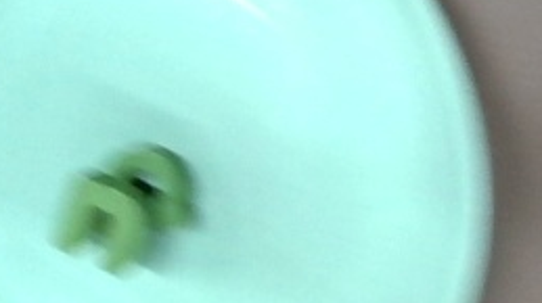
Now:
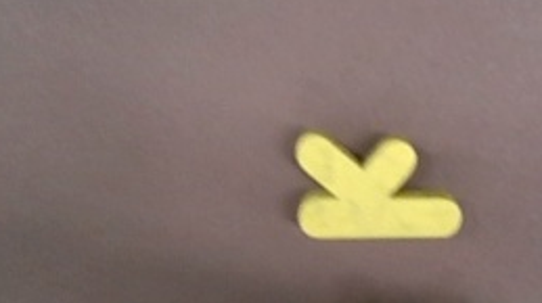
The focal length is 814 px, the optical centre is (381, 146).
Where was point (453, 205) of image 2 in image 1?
out of view
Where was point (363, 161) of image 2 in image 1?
out of view
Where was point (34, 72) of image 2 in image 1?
out of view
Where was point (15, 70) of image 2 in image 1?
out of view
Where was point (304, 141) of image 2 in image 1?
out of view
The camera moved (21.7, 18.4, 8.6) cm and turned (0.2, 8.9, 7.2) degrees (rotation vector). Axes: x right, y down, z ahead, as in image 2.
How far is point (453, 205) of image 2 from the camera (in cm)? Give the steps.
Match in image 1: out of view, so can't triangulate
Depth ≈ 16.8 cm
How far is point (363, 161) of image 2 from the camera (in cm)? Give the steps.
Match in image 1: out of view, so can't triangulate
Depth ≈ 17.5 cm
